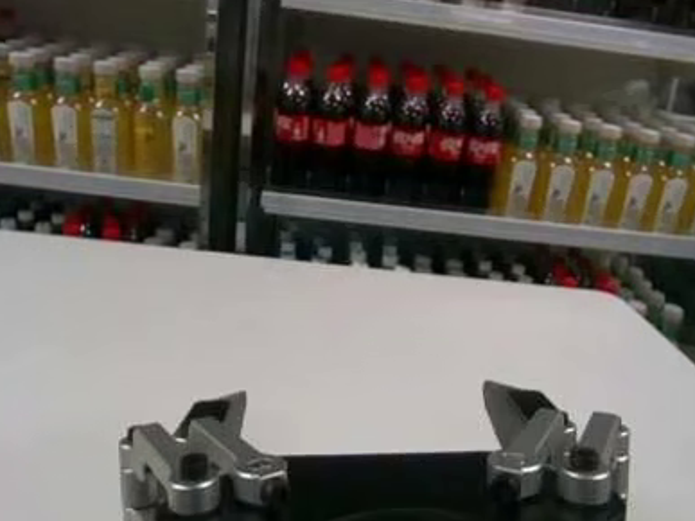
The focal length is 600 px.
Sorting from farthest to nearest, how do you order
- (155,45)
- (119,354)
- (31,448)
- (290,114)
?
(155,45)
(290,114)
(119,354)
(31,448)

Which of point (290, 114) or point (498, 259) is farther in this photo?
point (498, 259)

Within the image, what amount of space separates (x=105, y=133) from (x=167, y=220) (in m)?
0.27

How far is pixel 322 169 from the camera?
111.6cm

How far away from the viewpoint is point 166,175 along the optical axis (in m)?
1.11

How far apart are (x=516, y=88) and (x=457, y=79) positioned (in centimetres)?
32.4

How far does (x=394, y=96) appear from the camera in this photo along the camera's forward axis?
3.625 ft

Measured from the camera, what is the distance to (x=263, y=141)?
1.06 metres

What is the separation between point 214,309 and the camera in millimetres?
507

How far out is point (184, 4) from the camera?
127.7 cm

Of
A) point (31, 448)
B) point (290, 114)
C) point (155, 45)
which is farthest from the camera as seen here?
point (155, 45)

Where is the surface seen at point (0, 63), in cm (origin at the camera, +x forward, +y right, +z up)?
(107.0, -61.8, 35.0)

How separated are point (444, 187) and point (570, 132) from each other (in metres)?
0.25

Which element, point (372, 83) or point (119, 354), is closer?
point (119, 354)

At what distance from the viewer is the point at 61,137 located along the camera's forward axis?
1.08m

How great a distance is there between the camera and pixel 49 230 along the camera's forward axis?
47.33 inches

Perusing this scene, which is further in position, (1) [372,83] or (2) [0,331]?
(1) [372,83]

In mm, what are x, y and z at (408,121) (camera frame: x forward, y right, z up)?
(1083, 111, 251)

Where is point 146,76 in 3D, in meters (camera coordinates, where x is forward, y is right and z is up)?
(1.062, -0.356, 0.325)

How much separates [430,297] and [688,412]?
9.49 inches

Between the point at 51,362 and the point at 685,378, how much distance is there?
0.50 meters

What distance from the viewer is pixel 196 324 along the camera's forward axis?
481 mm

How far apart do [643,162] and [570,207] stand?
0.508 feet
